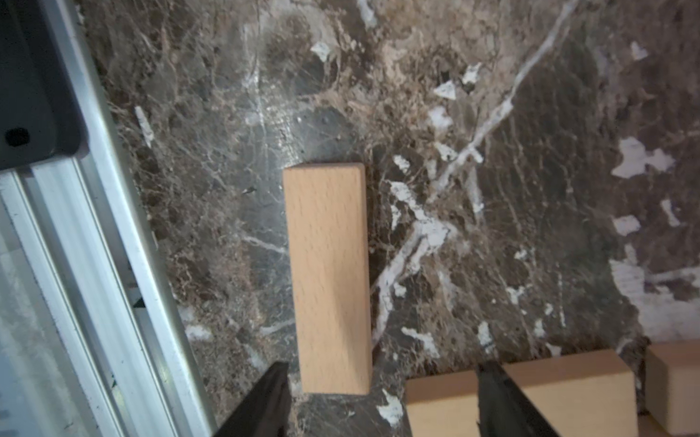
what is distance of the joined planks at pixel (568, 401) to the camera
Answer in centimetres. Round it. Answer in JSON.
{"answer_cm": 12}
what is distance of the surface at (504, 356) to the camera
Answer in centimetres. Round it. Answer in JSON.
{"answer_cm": 14}
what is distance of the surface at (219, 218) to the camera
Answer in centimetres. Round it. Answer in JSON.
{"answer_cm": 14}
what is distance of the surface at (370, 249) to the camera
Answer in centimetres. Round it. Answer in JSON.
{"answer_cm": 14}
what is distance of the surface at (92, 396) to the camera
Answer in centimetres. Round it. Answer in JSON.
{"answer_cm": 18}
